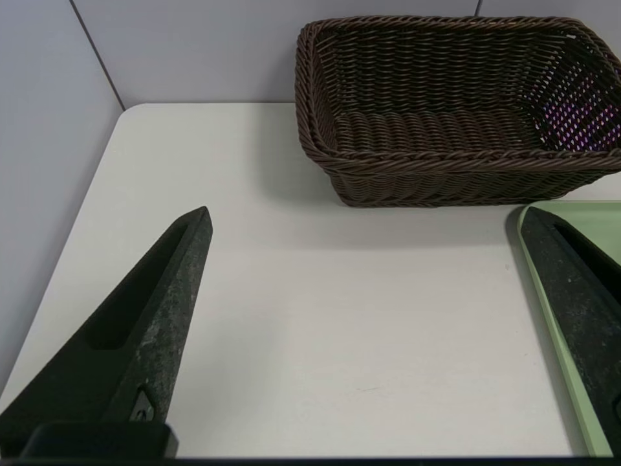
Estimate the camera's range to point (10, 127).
About 34.6 centimeters.
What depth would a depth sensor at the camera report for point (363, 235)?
About 39.5 centimeters.
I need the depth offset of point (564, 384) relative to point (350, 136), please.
About -14.6 centimeters.
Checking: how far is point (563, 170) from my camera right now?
About 32.2 centimeters.
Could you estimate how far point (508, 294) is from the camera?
About 35.4 centimeters.
